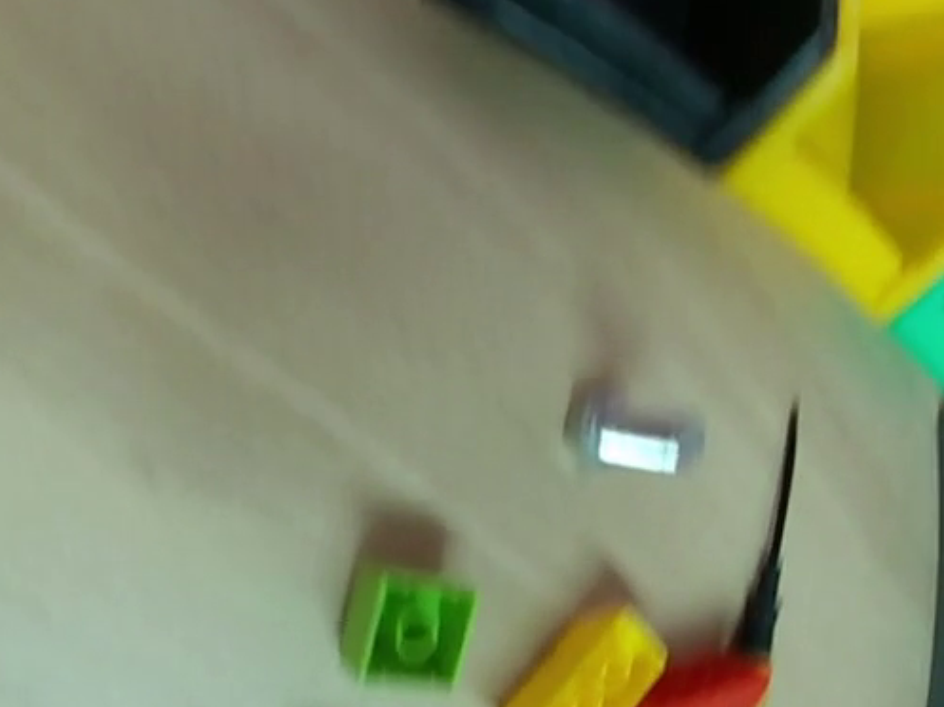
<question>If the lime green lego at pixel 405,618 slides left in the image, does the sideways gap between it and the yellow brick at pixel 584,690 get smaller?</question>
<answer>no</answer>
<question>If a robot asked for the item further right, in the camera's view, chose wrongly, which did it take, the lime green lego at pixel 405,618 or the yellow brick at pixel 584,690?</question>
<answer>the lime green lego</answer>
